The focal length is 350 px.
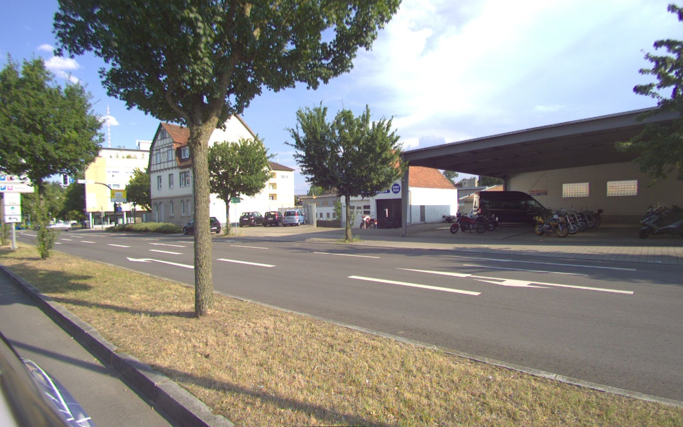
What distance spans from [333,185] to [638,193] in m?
26.2

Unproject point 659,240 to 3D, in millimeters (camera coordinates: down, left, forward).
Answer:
(1120, -13352, 14651)

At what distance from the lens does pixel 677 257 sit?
10.7 meters

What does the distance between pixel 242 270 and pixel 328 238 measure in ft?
39.8

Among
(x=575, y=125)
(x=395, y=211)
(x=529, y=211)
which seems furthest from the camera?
(x=395, y=211)

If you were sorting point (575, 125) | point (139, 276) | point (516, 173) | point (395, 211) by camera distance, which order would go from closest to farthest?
point (139, 276), point (575, 125), point (516, 173), point (395, 211)

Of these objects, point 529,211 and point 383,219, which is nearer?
point 529,211

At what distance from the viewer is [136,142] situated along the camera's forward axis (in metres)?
79.7

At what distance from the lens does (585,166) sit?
3107 centimetres

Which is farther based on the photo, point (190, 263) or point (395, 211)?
point (395, 211)

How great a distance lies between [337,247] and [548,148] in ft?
42.1

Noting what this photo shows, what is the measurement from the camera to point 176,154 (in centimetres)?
3832

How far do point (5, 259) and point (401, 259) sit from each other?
45.8ft

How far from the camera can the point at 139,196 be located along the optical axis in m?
48.8

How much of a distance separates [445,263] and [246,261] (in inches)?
258

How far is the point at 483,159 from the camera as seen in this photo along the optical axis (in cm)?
2155

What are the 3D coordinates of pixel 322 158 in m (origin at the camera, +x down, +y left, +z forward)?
(-2.82, 0.77, 19.20)

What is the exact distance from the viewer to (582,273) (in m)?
8.57

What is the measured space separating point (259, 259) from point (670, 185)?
32.1 m

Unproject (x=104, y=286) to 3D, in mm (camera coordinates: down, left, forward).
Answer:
(1416, 4549, 6962)

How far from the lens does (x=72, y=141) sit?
10.8m

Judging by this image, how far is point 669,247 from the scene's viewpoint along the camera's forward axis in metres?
12.8

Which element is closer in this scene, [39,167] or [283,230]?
[39,167]
